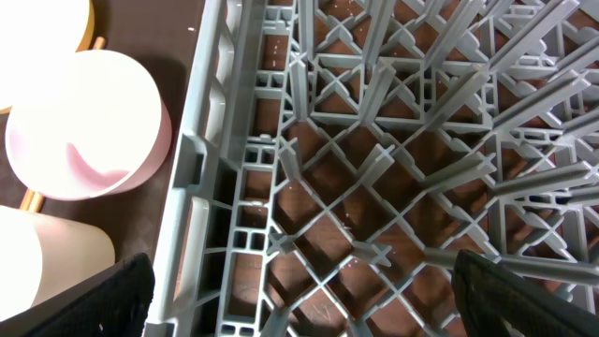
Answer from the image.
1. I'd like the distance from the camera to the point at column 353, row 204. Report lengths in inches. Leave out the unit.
9.7
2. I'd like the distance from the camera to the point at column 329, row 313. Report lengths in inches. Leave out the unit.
9.0
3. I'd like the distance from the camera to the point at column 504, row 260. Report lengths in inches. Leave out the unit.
8.5
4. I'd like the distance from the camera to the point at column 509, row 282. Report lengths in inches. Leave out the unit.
2.8
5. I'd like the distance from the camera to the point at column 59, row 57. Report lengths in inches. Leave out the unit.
11.4
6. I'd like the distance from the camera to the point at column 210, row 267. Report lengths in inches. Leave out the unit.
8.5
